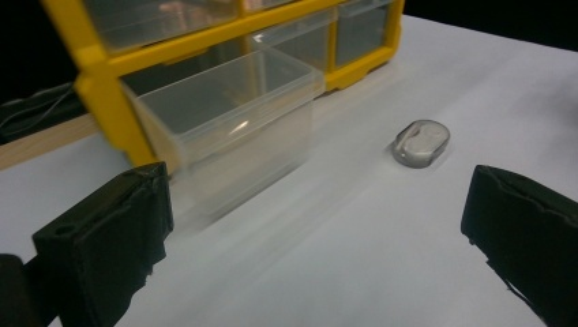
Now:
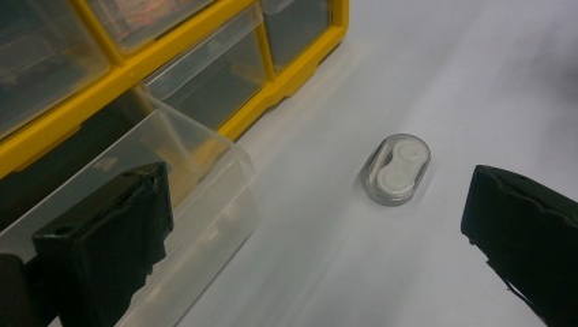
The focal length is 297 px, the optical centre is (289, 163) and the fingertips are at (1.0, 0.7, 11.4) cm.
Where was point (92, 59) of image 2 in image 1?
[228, 7]
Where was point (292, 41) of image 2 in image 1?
[352, 47]
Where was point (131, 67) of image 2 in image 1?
[249, 20]
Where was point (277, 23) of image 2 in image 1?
[345, 29]
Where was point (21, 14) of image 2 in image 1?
out of view
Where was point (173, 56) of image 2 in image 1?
[275, 23]
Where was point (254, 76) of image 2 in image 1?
[318, 64]
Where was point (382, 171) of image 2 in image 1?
[409, 140]
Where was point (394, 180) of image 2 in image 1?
[418, 146]
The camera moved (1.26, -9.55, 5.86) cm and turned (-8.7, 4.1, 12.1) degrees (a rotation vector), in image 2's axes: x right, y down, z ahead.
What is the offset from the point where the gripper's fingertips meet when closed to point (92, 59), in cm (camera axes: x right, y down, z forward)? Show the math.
In image 1: (228, 7)
Lens distortion: small
Without the rotation = (228, 7) rotated by (8.7, -4.1, -12.1) degrees = (158, -39)
Disparity in y = -39 - 59 = -98 px
Pixels from centre = -39 - 163 = -202 px
Depth = (focal length * move down - pixels from centre * move ahead) / disparity = (297 * (-9.55) - (-202) * 5.86) / (-98) = (-2836.35 - (-1183.72)) / (-98) = -1652.63 / (-98) = 16.9 cm
Right of the camera ~ -11.4 cm
Down from the camera ~ -6.0 cm
From the fingertips = (right, down, depth) - fingertips = (-11.4, -6.0, 16.9) - (1.0, 0.7, 11.4) = (-12.4, -6.7, 5.5) cm
Between the fingers? no
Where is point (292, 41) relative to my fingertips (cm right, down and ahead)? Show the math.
In image 1: (352, 47)
Lens distortion: small
Without the rotation = (352, 47) rotated by (8.7, -4.1, -12.1) degrees = (302, -16)
Disparity in y = -16 - 41 = -57 px
Pixels from centre = -16 - 163 = -179 px
Depth = (focal length * move down - pixels from centre * move ahead) / disparity = (297 * (-9.55) - (-179) * 5.86) / (-57) = (-2836.35 - (-1048.94)) / (-57) = -1787.41 / (-57) = 31.4 cm
Right of the camera = (x - centre x) * depth / focal length = (292 - 289) * 31.4 / 297 = 0.3 cm
Down from the camera = (y - centre y) * depth / focal length = (41 - 163) * 31.4 / 297 = -12.9 cm
From the fingertips = (right, down, depth) - fingertips = (0.3, -12.9, 31.4) - (1.0, 0.7, 11.4) = (-0.7, -13.6, 20.0) cm
Between the fingers? no
